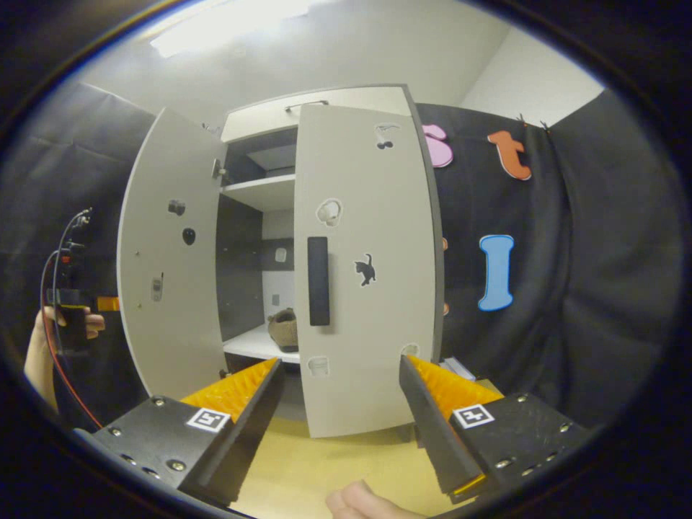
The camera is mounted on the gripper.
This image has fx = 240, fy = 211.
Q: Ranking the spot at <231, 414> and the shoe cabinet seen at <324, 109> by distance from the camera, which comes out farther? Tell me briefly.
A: the shoe cabinet seen at <324, 109>
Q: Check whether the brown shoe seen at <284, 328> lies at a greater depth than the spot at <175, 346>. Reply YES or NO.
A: YES.
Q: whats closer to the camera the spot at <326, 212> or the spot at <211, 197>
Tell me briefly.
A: The closer one is the spot at <326, 212>.
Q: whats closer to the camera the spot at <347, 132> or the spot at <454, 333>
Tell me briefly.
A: The spot at <347, 132> is closer to the camera.
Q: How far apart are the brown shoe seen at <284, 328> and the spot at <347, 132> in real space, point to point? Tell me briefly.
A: Somewhere around 49.8 cm.
